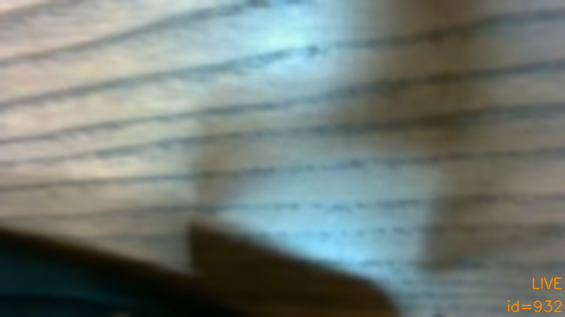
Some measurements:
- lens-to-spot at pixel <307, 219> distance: 10.8 centimetres
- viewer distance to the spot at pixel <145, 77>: 10.2 centimetres
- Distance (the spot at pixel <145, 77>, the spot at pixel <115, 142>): 2.0 centimetres
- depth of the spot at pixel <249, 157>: 10.5 centimetres
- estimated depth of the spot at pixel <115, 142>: 11.0 centimetres
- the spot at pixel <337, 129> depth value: 9.9 centimetres
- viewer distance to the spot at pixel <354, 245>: 10.8 centimetres
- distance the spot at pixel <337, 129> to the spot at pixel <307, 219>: 2.4 centimetres
